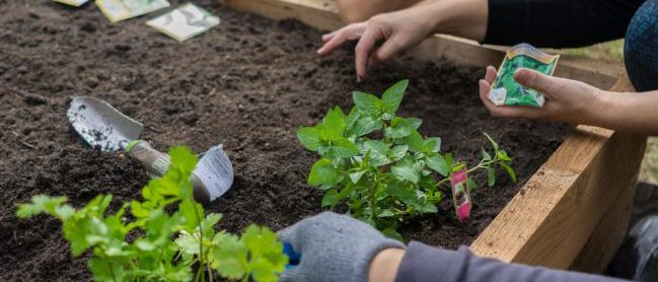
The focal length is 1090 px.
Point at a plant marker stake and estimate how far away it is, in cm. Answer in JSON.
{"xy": [460, 192], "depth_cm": 135.7}
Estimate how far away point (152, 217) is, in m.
1.091
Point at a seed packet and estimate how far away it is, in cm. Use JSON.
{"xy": [510, 85], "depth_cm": 150.5}
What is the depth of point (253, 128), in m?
1.614
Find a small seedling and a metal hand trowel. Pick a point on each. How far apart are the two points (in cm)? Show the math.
Small seedling: pixel (384, 161), depth: about 127.4 cm
Metal hand trowel: pixel (154, 161), depth: about 146.4 cm
Difference across the image: about 30.0 cm
Depth difference = 146.4 - 127.4 = 19.0 cm
Straight-line distance = sqrt(difference across the image^2 + depth difference^2) = sqrt(30.0^2 + 19.0^2) = 35.5 cm
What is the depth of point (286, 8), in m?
1.999
